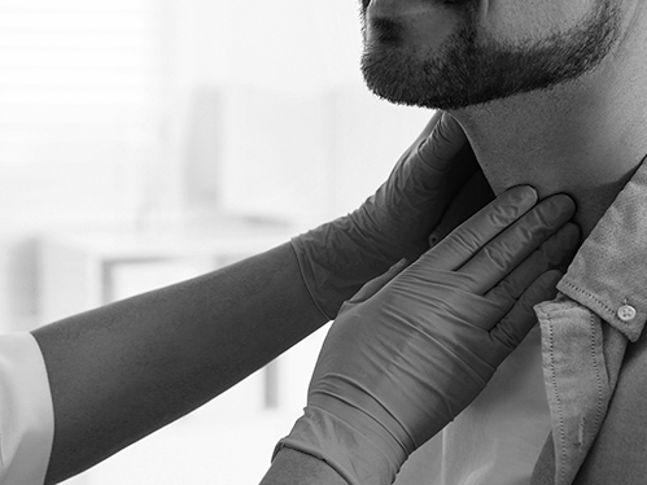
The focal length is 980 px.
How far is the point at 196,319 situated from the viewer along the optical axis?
4.11 feet

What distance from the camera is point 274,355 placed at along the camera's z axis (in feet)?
4.28

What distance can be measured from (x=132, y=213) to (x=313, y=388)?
193cm

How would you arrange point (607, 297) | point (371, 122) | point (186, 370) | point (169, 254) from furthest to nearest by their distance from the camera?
1. point (371, 122)
2. point (169, 254)
3. point (186, 370)
4. point (607, 297)

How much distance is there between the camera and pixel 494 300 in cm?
105

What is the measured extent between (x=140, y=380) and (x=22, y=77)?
176 cm

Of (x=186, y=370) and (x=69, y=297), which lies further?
(x=69, y=297)

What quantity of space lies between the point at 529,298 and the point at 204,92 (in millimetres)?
2059

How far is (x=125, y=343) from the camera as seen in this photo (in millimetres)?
1230

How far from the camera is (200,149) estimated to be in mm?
2977

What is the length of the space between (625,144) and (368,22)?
312 millimetres

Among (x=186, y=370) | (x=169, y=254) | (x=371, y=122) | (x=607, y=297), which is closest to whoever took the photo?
(x=607, y=297)

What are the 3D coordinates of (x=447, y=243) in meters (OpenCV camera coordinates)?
(0.14, 0.00, 1.09)

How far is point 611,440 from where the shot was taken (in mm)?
899

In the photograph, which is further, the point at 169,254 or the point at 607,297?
the point at 169,254

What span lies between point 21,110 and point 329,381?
198cm

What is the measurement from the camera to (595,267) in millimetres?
984

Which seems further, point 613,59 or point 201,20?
point 201,20

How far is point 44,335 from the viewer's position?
1.24 metres

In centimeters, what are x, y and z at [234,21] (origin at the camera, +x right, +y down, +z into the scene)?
(-27, -67, 296)

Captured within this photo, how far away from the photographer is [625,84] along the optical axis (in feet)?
3.49

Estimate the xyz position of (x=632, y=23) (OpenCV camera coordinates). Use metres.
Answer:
(0.34, -0.24, 1.06)

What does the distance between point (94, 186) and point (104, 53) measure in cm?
39
